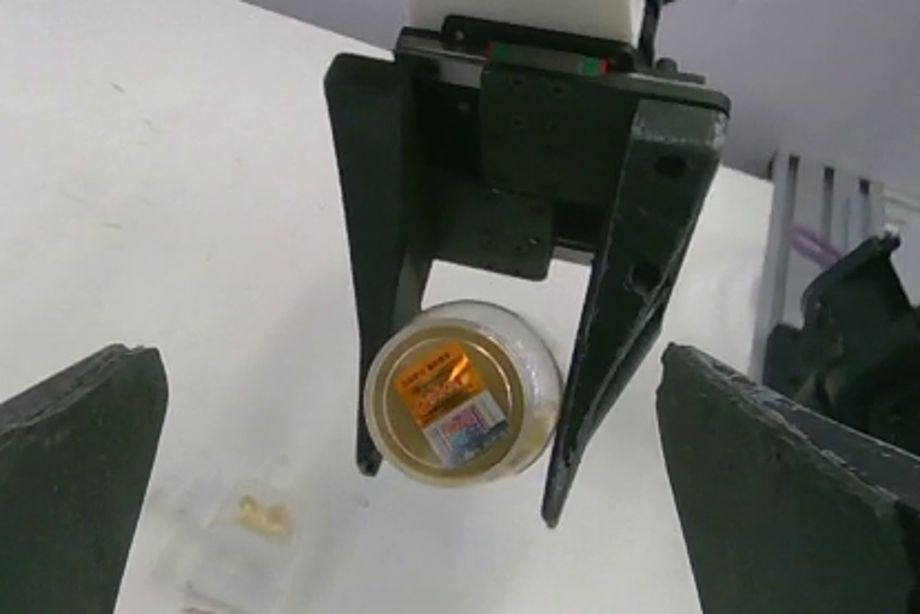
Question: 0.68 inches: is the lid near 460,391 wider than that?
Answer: Yes.

